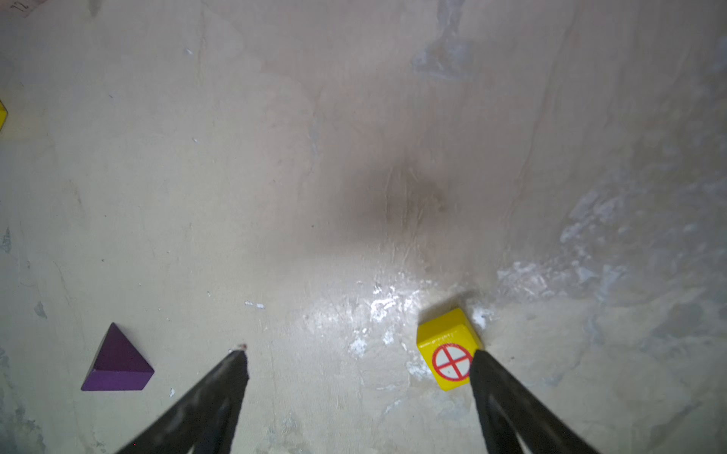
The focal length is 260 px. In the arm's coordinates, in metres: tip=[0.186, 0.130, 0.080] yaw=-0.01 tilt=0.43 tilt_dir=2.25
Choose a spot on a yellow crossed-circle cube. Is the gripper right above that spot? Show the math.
Yellow crossed-circle cube: pixel (448, 348)
Going straight down, the gripper lands at: (387, 294)
Offset right in the image ≈ 0.035 m
Offset up in the image ≈ -0.017 m
Image right, in the arm's axes = (cos(yaw), sin(yaw)) = (cos(-0.01), sin(-0.01)) = (1.000, -0.010)
Image up, in the arm's axes = (-sin(yaw), cos(yaw)) = (0.010, 1.000)
Move = offset right · image right + offset up · image up = 0.035 · (1.000, -0.010) + (-0.017) · (0.010, 1.000) = (0.035, -0.017) m
Goal = tip + move = (0.186, 0.130) + (0.035, -0.017) = (0.221, 0.113) m
Length of the move = √(0.035² + (-0.017)²) = 0.039 m
Lined up (within 0.02 m)? 0.039 ≥ 0.02, so no
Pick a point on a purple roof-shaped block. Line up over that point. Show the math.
Purple roof-shaped block: pixel (117, 361)
Going straight down, the gripper lands at: (387, 294)
Offset right in the image ≈ -0.223 m
Offset up in the image ≈ -0.074 m
Image right, in the arm's axes = (cos(yaw), sin(yaw)) = (cos(-0.01), sin(-0.01)) = (1.000, -0.010)
Image up, in the arm's axes = (-sin(yaw), cos(yaw)) = (0.010, 1.000)
Move = offset right · image right + offset up · image up = -0.223 · (1.000, -0.010) + (-0.074) · (0.010, 1.000) = (-0.224, -0.072) m
Goal = tip + move = (0.186, 0.130) + (-0.224, -0.072) = (-0.038, 0.058) m
Length of the move = √((-0.224)² + (-0.072)²) = 0.235 m
Lined up to begin with (within 0.02 m)? 0.235 ≥ 0.02, so no
